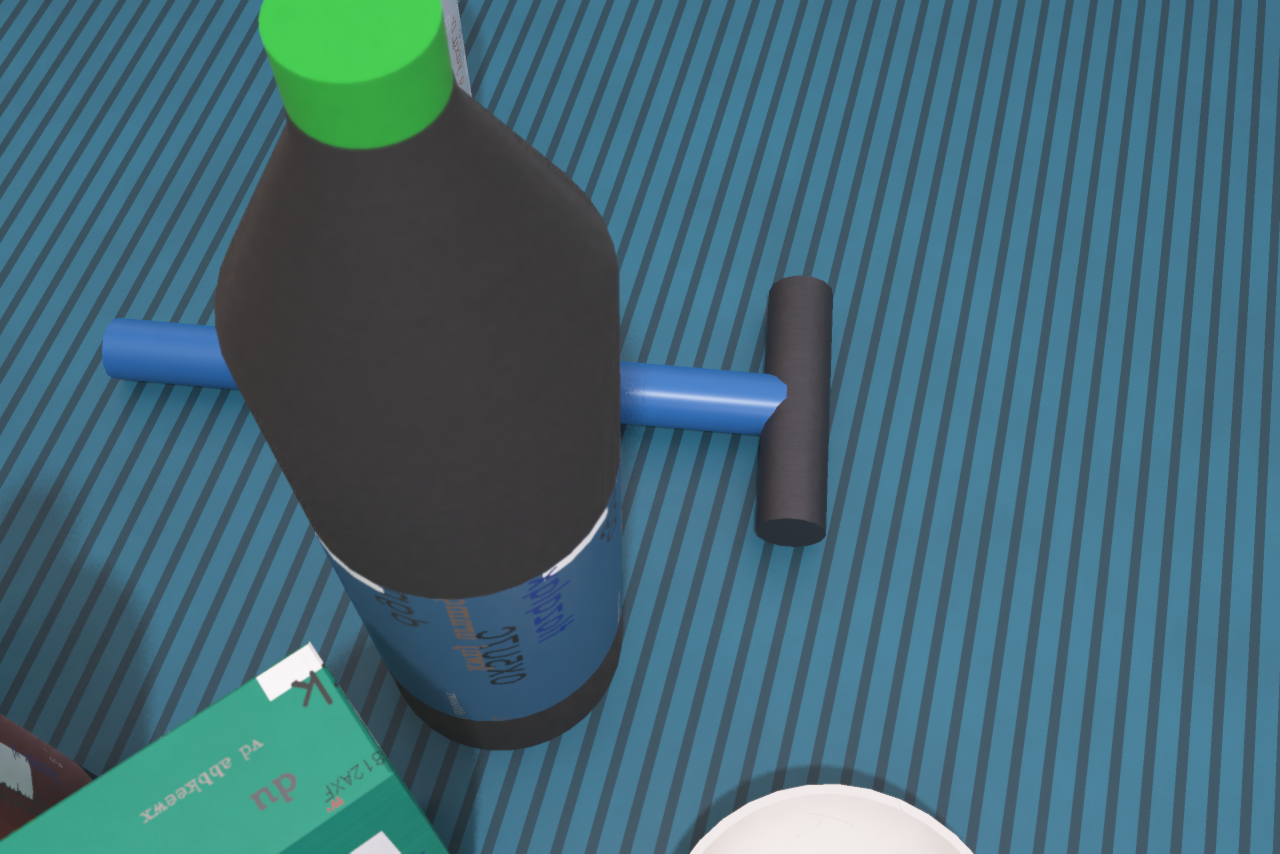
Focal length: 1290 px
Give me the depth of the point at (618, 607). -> 17.0 in
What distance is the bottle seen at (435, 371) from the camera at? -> 9.9 in
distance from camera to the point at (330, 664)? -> 19.0 in
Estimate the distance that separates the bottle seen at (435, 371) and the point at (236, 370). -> 1.9 in
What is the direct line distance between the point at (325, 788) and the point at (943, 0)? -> 20.1 in
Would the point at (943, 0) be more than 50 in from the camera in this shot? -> no
